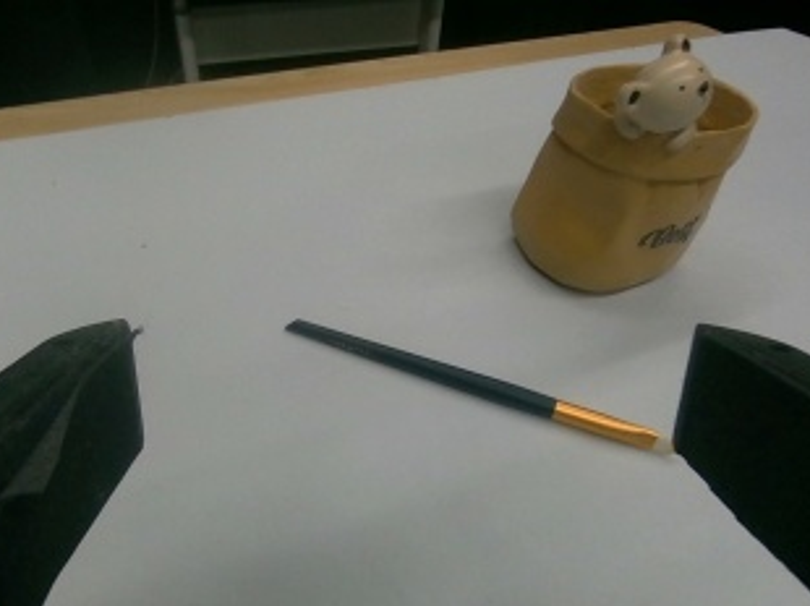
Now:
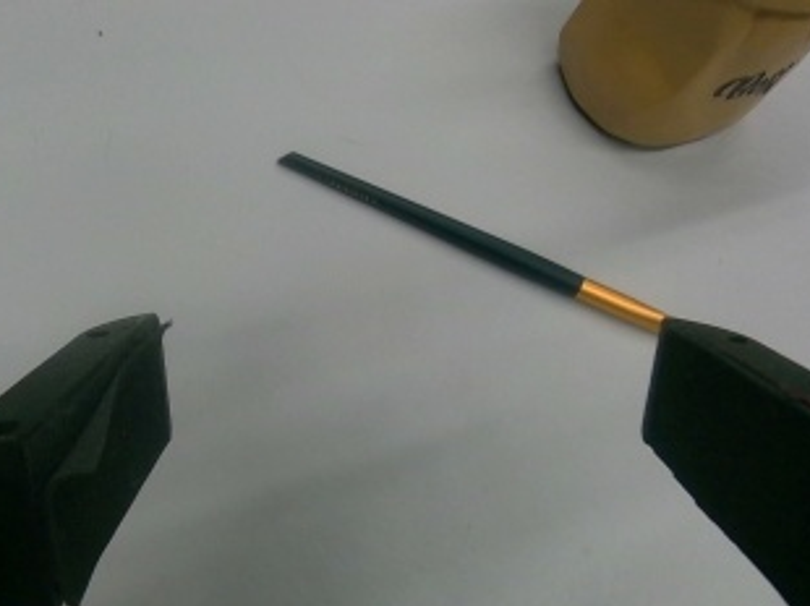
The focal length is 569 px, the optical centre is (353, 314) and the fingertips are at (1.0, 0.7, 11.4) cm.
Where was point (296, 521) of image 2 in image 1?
out of view
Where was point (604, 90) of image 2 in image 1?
[552, 250]
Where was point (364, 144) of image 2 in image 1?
[358, 310]
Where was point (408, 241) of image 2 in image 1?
[400, 384]
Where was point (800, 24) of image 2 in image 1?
[688, 188]
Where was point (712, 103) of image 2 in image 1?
[640, 252]
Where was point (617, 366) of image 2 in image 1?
[600, 474]
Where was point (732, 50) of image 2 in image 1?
[641, 211]
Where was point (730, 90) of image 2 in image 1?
[651, 240]
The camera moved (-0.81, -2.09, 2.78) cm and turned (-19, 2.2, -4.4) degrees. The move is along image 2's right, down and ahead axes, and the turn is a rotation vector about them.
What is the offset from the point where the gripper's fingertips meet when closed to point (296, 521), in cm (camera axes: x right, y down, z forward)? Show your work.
Match in image 1: out of view, so can't triangulate
Depth ≈ 14.6 cm
Right of the camera = (x - centre x) * depth / focal length = (296 - 353) * 14.6 / 569 = -1.5 cm
Down from the camera = (y - centre y) * depth / focal length = (521 - 314) * 14.6 / 569 = 5.3 cm
From the fingertips = (right, down, depth) - fingertips = (-1.5, 5.3, 14.6) - (1.0, 0.7, 11.4) = (-2.5, 4.6, 3.2) cm
Between the fingers? no
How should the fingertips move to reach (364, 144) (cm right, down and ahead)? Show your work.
Match in image 1: (358, 310)
Lens distortion: small
Corrected for the turn = (358, 310) rotated by (19, -2.2, 4.4) degrees = (344, 113)
Parallax in y = 113 - 144 = -31 px
Pixels from centre = 113 - 314 = -201 px
Depth = (focal length * move down - pixels from centre * move ahead) / parallax = (569 * (-2.09) - (-201) * 2.78) / (-31) = (-1189.21 - (-558.78)) / (-31) = -630.43 / (-31) = 20.3 cm
Right of the camera = (x - centre x) * depth / focal length = (364 - 353) * 20.3 / 569 = 0.4 cm
Down from the camera = (y - centre y) * depth / focal length = (144 - 314) * 20.3 / 569 = -6.1 cm
From the fingertips = (right, down, depth) - fingertips = (0.4, -6.1, 20.3) - (1.0, 0.7, 11.4) = (-0.6, -6.8, 8.9) cm
Between the fingers? no
